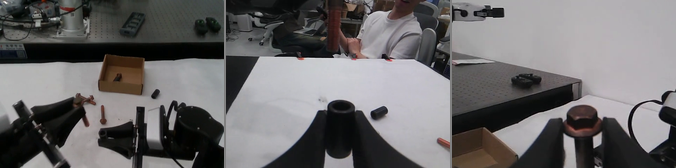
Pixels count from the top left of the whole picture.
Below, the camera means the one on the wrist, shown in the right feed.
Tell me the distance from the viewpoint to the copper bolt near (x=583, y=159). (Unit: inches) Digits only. 4.7
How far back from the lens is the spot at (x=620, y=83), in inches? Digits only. 35.7
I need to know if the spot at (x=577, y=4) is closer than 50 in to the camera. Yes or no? yes
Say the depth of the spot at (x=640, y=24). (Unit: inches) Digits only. 32.0
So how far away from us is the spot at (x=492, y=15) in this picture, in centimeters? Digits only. 79.8
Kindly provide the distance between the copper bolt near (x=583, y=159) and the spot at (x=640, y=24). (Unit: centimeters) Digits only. 77.8
